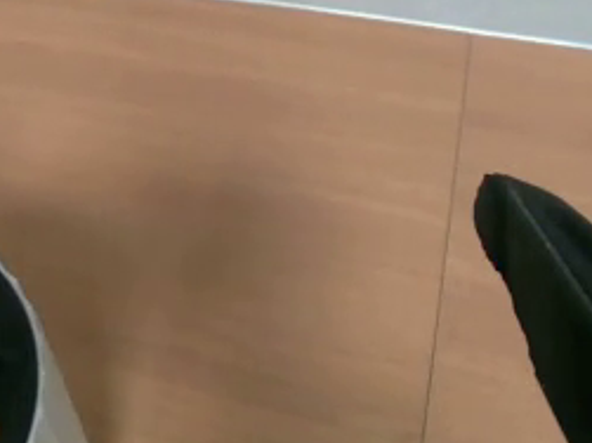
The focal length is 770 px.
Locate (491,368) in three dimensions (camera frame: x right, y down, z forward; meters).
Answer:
(0.109, 0.085, 0.478)

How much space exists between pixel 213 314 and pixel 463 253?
16.7 centimetres

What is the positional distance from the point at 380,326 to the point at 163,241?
0.15 m

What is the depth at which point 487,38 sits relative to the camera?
0.67 metres

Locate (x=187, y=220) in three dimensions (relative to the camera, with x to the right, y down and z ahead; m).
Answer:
(-0.075, -0.001, 0.526)

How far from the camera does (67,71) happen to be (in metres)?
0.62

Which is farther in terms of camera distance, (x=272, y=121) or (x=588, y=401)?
(x=272, y=121)

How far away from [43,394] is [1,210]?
1.042 ft

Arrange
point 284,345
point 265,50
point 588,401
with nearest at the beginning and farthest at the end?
1. point 588,401
2. point 284,345
3. point 265,50

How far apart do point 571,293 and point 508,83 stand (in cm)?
55.4

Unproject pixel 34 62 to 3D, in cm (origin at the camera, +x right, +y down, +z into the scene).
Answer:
(-22.0, -13.5, 62.3)

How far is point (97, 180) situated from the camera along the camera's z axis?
54.3 centimetres

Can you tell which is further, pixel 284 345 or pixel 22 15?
pixel 22 15

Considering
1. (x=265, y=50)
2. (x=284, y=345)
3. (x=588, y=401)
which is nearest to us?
(x=588, y=401)

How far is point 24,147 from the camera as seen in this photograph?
1.840 feet

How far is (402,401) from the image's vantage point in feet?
1.50

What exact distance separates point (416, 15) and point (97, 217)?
31.4 centimetres

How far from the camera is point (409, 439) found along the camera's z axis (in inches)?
17.50

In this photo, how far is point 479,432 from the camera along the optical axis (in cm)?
45.1

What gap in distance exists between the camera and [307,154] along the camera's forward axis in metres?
0.57

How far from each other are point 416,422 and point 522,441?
0.06m

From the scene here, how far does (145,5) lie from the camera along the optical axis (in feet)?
2.21

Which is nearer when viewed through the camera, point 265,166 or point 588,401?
point 588,401
